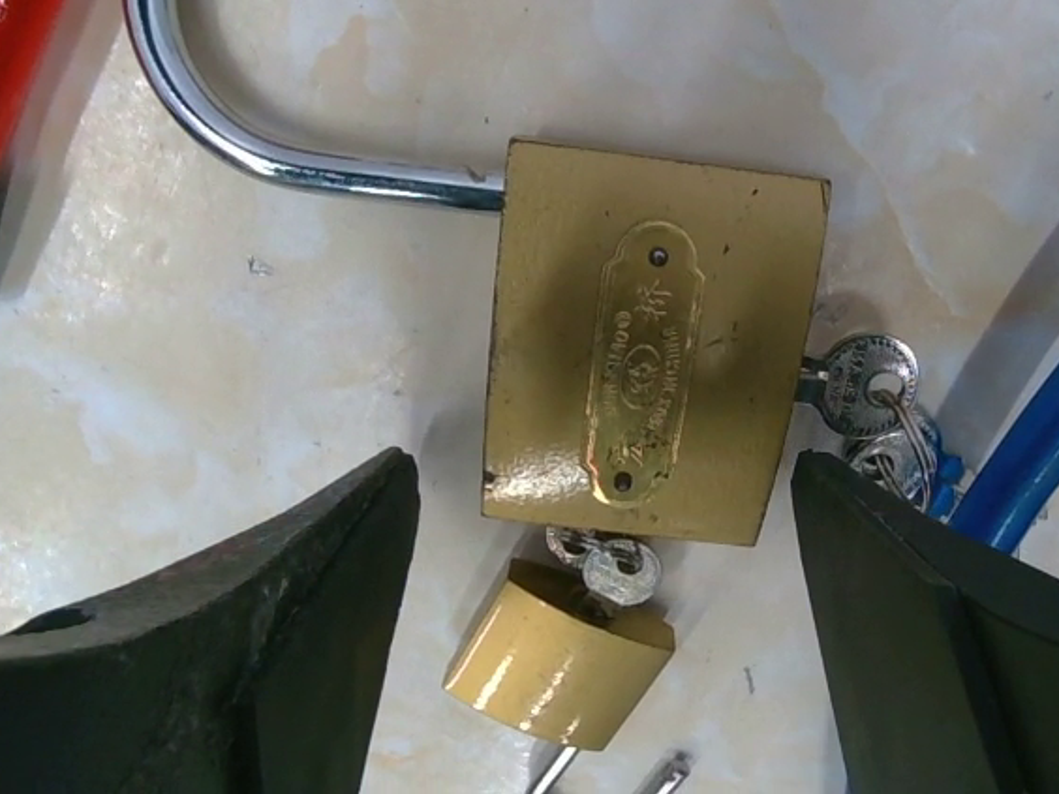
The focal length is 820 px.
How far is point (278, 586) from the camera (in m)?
0.087
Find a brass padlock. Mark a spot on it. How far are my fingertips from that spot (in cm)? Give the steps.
Where the fingertips would meet: at (611, 463), depth: about 14.9 cm
Brass padlock: at (658, 274), depth: about 12.6 cm
Forward = object depth - fingertip depth = 12.6 - 14.9 = -2.3 cm
Right of the fingertips: about 0.8 cm
Down from the fingertips: about -3.2 cm
Total distance = sqrt(forward^2 + right^2 + down^2) = sqrt((-2.3)^2 + 0.8^2 + (-3.2)^2) = 4.0 cm
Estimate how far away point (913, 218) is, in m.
0.140
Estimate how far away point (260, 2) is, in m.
0.127
